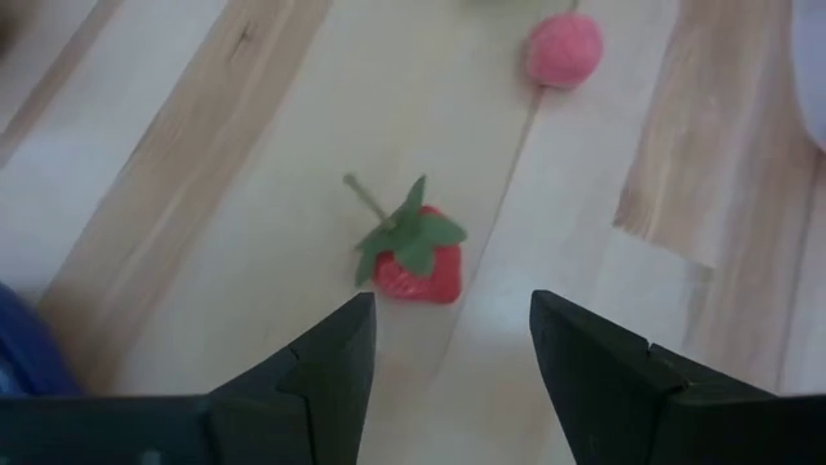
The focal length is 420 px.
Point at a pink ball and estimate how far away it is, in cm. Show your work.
Pixel: (564, 49)
Opposite edges: (527, 51), (603, 51)
Size in pixels = 603 - 527 = 76 px
True size ~ 2.8 cm
Distance = focal length * true size / size in pixels = 420 * 2.8 / 76 = 15.5 cm
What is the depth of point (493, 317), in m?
0.153
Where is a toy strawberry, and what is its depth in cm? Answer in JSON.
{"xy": [413, 258], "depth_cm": 12.4}
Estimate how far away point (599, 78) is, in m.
0.179
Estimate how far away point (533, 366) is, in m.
0.150
